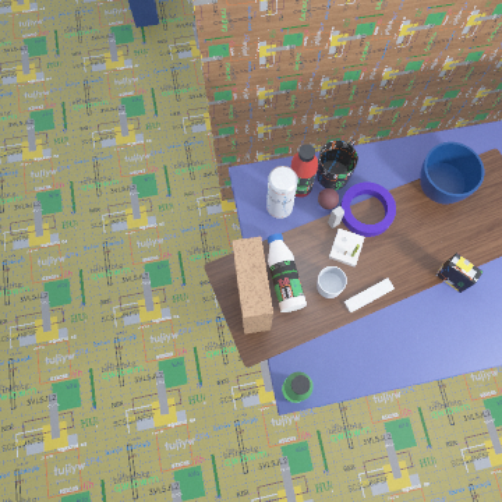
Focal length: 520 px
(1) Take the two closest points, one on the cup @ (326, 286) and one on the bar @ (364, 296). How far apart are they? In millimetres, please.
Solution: 17mm
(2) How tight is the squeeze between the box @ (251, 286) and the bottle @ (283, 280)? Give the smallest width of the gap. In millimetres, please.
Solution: 14mm
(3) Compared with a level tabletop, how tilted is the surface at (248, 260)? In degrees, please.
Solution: 0°
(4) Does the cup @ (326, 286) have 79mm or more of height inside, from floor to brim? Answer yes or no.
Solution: No
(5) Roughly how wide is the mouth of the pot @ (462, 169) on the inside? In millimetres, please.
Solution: 110mm
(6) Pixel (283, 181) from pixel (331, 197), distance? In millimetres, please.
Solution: 135mm
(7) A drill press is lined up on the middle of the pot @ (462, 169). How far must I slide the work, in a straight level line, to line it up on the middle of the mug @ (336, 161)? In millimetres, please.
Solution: 232mm
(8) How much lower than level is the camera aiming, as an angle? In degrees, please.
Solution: 72°
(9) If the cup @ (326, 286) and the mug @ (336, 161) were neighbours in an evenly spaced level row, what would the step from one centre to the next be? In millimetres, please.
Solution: 237mm
